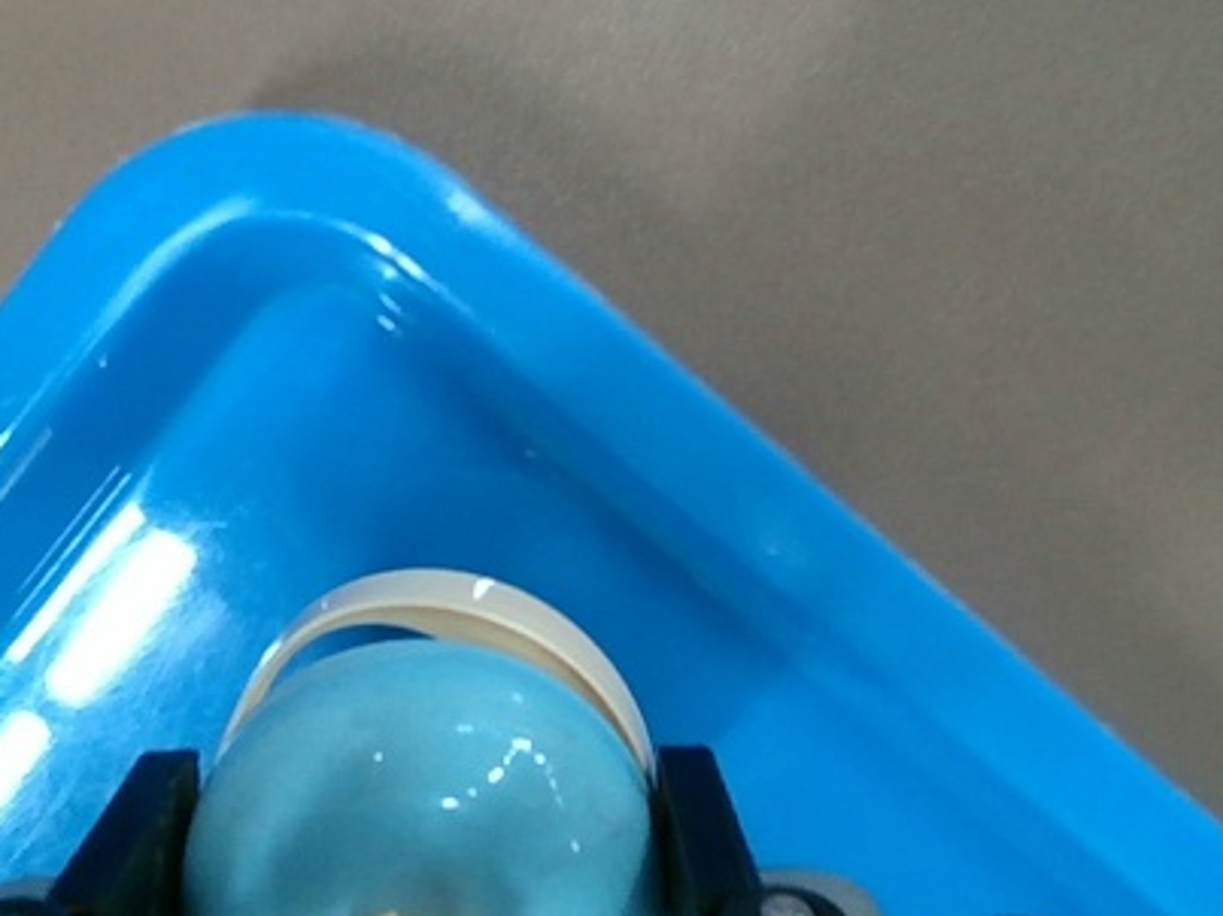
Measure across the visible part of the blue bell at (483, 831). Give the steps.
Real size ≈ 5.3 cm
Edge pixels: (192, 831), (653, 831)
Size in pixels = 653 − 192 = 461 px
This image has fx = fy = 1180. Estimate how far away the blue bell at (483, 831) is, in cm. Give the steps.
Depth = focal length × real size / size in pixels = 1180 × 5.3 / 461 = 13.6 cm
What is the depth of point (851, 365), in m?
0.185
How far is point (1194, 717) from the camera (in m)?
0.191
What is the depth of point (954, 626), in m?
0.159
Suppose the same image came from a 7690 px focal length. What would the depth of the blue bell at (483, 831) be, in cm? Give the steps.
Depth = focal length × real size / size in pixels = 7690 × 5.3 / 461 = 88.4 cm
